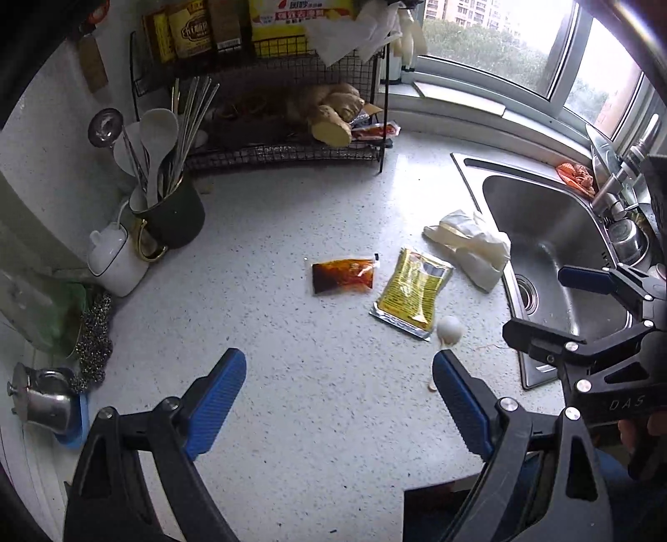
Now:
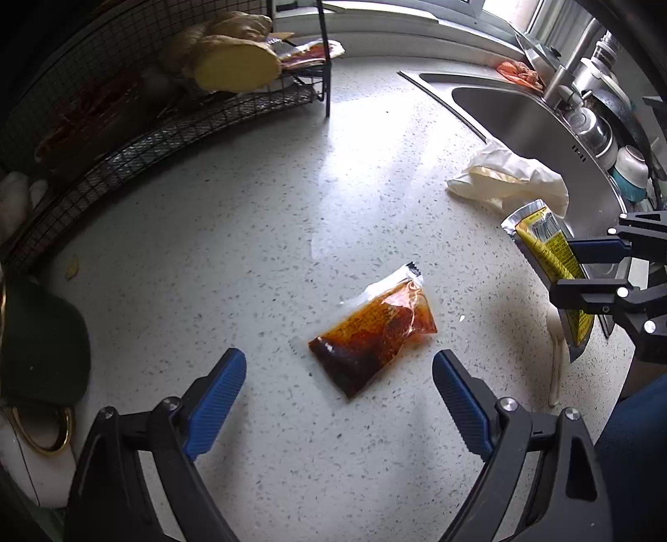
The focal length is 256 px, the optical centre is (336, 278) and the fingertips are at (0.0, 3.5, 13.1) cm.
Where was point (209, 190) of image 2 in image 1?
[300, 187]
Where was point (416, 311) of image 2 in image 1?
[365, 272]
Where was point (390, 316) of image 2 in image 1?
[351, 268]
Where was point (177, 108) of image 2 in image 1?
[300, 136]
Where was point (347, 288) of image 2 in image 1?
[338, 251]
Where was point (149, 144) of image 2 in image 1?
[279, 150]
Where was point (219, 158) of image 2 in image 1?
[312, 173]
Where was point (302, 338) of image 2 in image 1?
[308, 261]
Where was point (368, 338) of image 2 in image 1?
[335, 271]
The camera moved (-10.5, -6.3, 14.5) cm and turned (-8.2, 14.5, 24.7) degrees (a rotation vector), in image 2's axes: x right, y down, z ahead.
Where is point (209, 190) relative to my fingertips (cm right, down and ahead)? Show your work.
Match in image 1: (300, 187)
Lens distortion: too large to triangulate
Depth by eye ≈ 17.4 cm
Right of the camera ≈ -9.9 cm
Down from the camera ≈ -6.9 cm
From the fingertips = (right, down, depth) - fingertips = (-9.9, -6.9, 17.4) - (0.0, 3.5, 13.1) = (-9.9, -10.4, 4.3) cm
If I closed now, would that point be between the fingertips? no
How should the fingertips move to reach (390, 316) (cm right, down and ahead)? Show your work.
Match in image 1: (351, 268)
Lens distortion: small
Corrected for the turn = (351, 268) rotated by (8.2, -14.5, -24.7) degrees = (273, 240)
Parallax in x = 273 - 390 = -117 px
Pixels from centre = 273 - 336 = -63 px
Depth = (focal length · move right - pixels from centre · move ahead) / parallax = (256 · (-10.5) - (-63) · 14.5) / (-117) = (-2688 - (-913.5)) / (-117) = -1774.5 / (-117) = 15.2 cm
Right of the camera = (x - centre x) · depth / focal length = (390 - 336) · 15.2 / 256 = 3.2 cm
Down from the camera = (y - centre y) · depth / focal length = (316 - 278) · 15.2 / 256 = 2.3 cm
From the fingertips = (right, down, depth) - fingertips = (3.2, 2.3, 15.2) - (0.0, 3.5, 13.1) = (3.2, -1.2, 2.1) cm
If I closed now, would that point be between the fingertips? no
